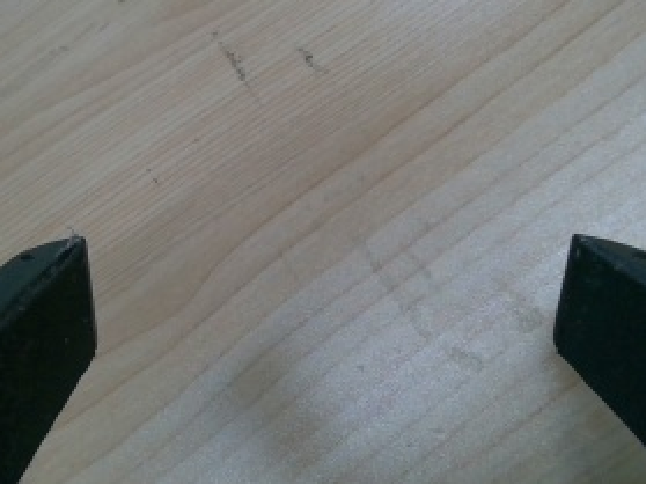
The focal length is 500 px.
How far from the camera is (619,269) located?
7.4 cm

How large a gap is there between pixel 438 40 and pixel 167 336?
11.9cm

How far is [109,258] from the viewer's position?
0.156m

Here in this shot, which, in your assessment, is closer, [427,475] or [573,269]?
[573,269]

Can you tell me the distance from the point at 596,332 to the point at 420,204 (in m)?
0.063

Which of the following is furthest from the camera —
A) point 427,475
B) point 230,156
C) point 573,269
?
point 230,156

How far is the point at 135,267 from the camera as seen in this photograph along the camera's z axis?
0.499ft

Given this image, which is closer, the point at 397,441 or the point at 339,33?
the point at 397,441

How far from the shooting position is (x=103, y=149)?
0.573 ft

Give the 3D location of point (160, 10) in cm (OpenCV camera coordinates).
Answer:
(-6.6, -9.4, 19.4)

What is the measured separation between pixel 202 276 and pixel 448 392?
0.239ft

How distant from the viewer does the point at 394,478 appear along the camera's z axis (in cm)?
11.4

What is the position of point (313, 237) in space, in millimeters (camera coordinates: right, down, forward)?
(-3, -1, 140)

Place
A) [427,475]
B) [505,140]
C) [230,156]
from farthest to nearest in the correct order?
[230,156], [505,140], [427,475]

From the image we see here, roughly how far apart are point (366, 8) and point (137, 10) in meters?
0.099

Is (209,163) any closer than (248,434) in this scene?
No

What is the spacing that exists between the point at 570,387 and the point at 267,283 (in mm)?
75

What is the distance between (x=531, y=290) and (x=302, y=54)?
102 millimetres

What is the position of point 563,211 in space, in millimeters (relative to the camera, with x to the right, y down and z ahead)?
(57, -7, 126)

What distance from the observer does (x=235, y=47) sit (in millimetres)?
176

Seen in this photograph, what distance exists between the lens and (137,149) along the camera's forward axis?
170 mm

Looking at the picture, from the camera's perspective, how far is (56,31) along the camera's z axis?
21.0 cm

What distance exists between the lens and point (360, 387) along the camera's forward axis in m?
0.123
